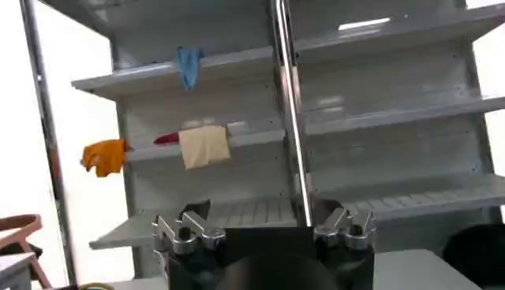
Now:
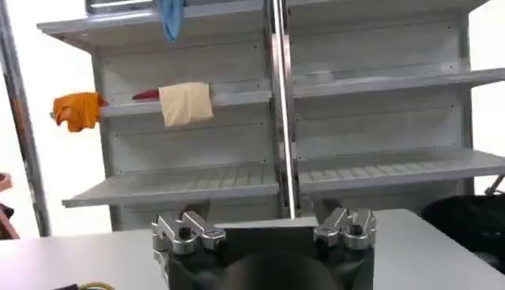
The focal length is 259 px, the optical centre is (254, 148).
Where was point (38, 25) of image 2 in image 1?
[72, 83]
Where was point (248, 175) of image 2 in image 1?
[266, 210]
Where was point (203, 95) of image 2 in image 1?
[220, 138]
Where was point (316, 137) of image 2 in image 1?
[331, 169]
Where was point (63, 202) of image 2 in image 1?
[90, 244]
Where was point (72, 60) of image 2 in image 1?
[98, 107]
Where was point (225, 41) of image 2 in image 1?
[238, 83]
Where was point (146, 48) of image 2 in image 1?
[165, 93]
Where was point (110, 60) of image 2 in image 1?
[132, 106]
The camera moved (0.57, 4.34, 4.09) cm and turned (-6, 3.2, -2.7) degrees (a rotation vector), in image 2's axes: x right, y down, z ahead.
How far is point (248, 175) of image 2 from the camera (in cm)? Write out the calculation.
In image 1: (266, 210)
Lens distortion: small
Corrected for the turn = (266, 210) rotated by (6, -3.2, 2.7) degrees = (249, 182)
Disparity in y = 182 - 175 = 7 px, too small to triangulate
Depth ≈ 119.6 cm
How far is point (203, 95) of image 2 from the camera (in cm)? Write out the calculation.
In image 1: (220, 138)
Lens distortion: small
Corrected for the turn = (220, 138) rotated by (6, -3.2, 2.7) degrees = (206, 108)
Disparity in y = 108 - 95 = 13 px
Pixels from centre = 108 - 148 = -40 px
Depth = (focal length × move down - pixels from centre × move ahead) / disparity = (259 × 4.34 - (-40) × 4.09) / 13 = (1124.06 - (-163.6)) / 13 = 1287.66 / 13 = 99.1 cm
